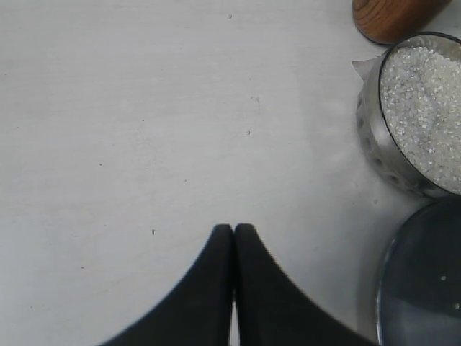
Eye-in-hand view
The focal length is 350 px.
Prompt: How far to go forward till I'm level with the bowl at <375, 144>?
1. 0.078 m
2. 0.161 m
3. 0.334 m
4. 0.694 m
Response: 2. 0.161 m

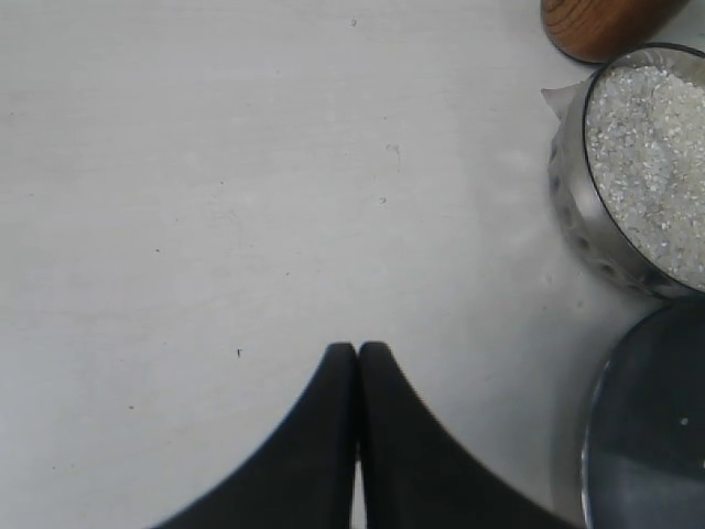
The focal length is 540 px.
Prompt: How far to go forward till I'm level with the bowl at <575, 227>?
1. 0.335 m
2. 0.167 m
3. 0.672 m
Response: 2. 0.167 m

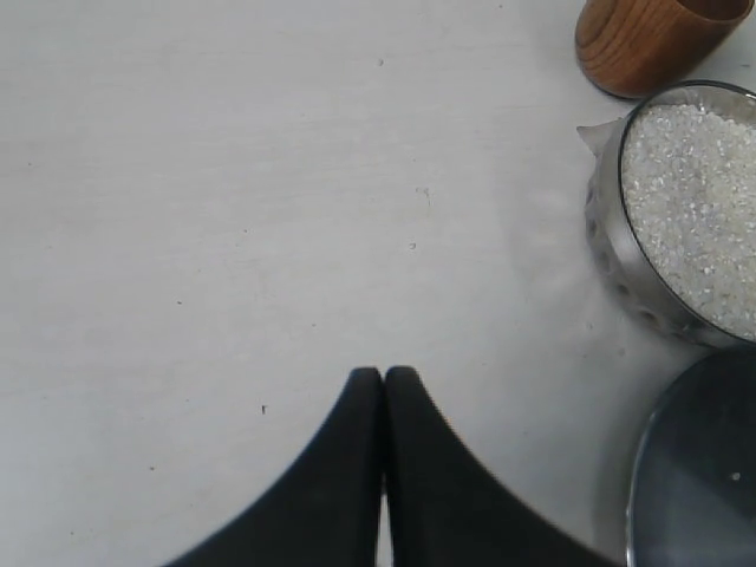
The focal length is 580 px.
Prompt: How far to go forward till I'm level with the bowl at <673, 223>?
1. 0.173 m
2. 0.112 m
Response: 1. 0.173 m

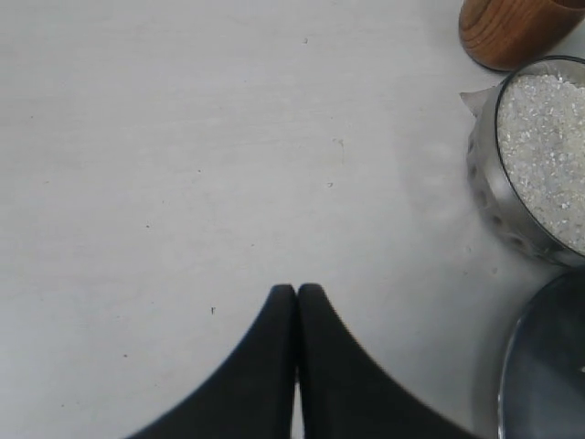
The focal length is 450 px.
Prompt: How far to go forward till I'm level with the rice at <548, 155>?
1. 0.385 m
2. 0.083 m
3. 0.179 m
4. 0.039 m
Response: 3. 0.179 m

